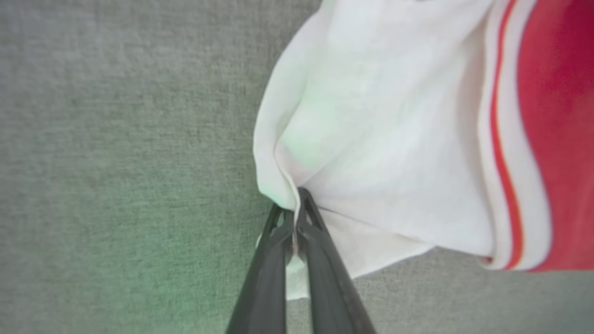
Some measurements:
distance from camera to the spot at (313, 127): 0.078 m.
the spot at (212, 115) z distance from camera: 0.073 m.
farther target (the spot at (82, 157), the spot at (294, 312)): The spot at (294, 312).
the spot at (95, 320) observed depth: 0.091 m.
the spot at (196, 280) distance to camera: 0.090 m.
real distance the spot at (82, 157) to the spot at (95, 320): 0.074 m.
